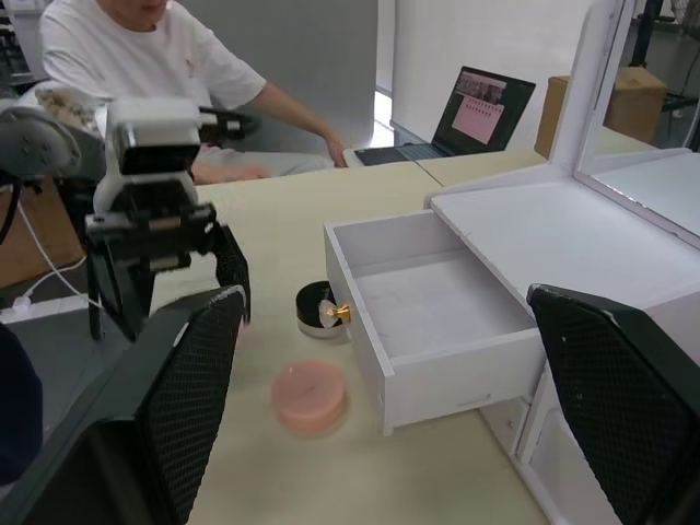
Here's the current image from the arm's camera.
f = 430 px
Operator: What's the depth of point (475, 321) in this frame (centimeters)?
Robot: 27.5 centimeters
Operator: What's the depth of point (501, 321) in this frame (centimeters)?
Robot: 27.3 centimeters
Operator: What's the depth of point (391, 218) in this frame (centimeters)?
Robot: 31.6 centimeters
